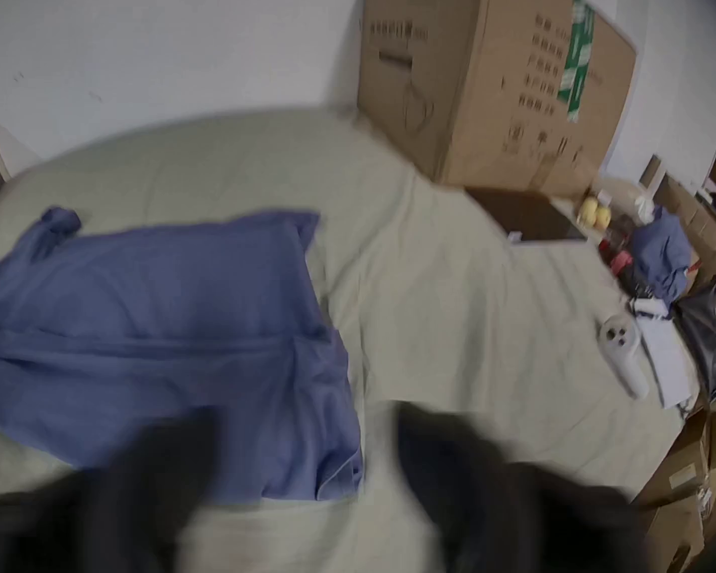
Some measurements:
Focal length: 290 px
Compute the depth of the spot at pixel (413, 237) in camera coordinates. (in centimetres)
I'd say 35.9 centimetres.
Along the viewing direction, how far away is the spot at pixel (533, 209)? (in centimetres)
It's roughly 45.2 centimetres from the lens.
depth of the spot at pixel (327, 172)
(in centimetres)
The camera is 43.7 centimetres from the spot at pixel (327, 172).
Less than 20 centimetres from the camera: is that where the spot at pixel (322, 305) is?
no
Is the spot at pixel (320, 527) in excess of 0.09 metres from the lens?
yes
